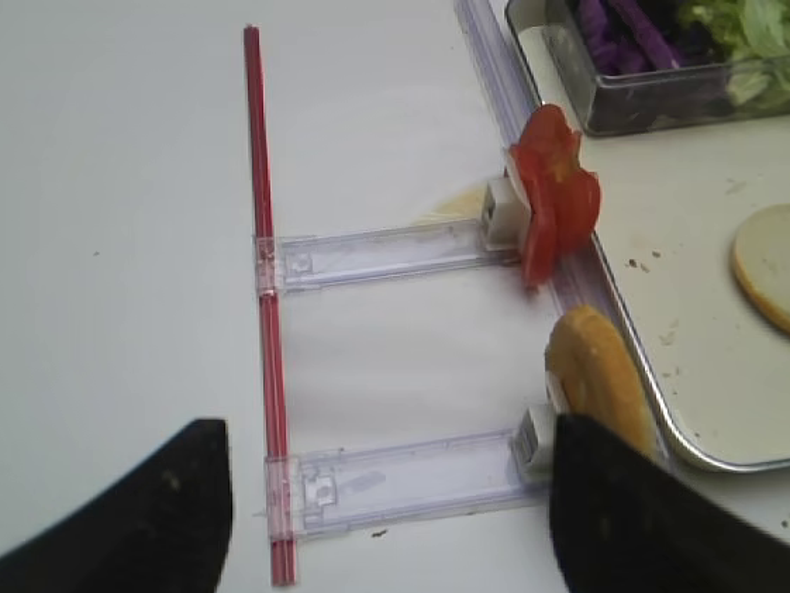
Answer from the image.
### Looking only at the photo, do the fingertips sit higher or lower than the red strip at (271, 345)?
The fingertips are lower in the photo.

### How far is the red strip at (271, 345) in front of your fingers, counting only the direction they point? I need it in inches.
The red strip at (271, 345) is 8.3 in ahead.

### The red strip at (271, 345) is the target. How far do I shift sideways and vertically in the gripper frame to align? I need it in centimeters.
Go 5.7 cm to the left and 7.4 cm down.

